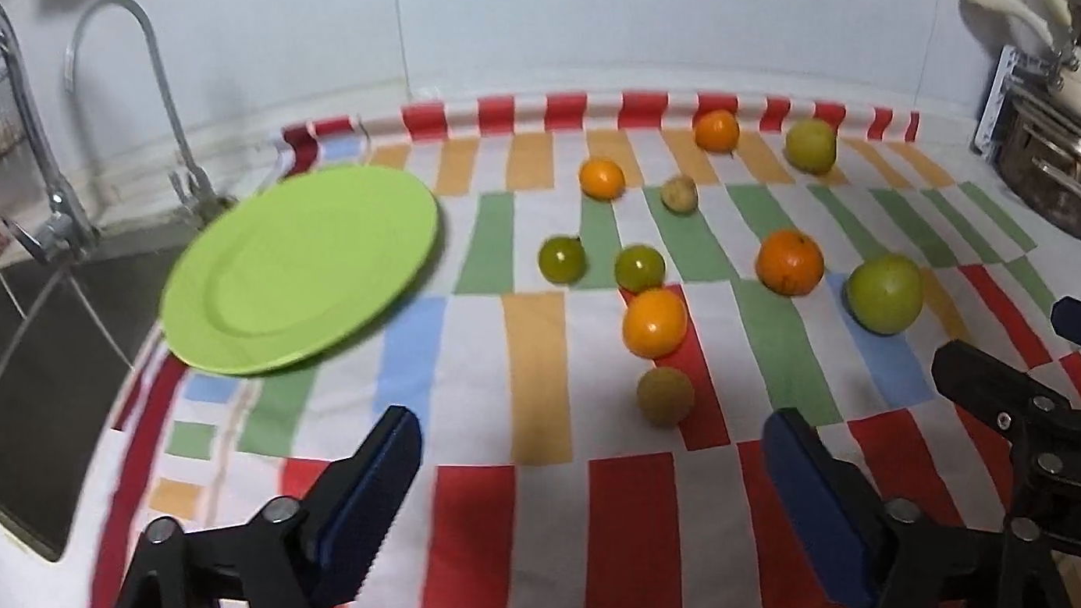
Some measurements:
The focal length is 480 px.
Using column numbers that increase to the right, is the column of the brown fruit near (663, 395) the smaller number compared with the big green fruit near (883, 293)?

Yes

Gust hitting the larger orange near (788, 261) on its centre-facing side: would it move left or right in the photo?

Right

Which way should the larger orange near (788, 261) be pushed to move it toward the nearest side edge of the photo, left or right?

Right

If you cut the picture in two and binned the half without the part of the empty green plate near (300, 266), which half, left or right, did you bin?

Right

